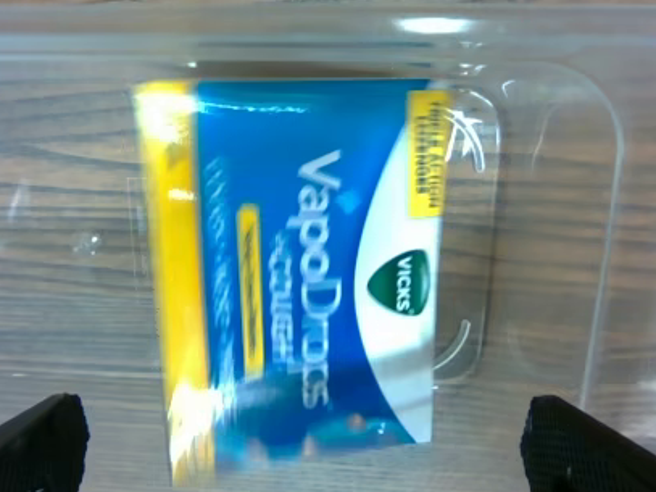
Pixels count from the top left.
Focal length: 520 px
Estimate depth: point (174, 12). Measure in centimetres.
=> Measured from the camera, point (174, 12) is 16.9 centimetres away.
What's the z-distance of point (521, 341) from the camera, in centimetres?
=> The z-distance from the camera to point (521, 341) is 20.0 centimetres.
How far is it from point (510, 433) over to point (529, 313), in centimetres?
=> Point (529, 313) lies at a distance from point (510, 433) of about 5.1 centimetres.
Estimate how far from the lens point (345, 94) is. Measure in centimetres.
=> The camera is separated from point (345, 94) by 14.0 centimetres.
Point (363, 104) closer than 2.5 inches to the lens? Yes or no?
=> No
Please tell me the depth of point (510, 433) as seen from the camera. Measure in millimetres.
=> Point (510, 433) sits 211 millimetres from the camera.
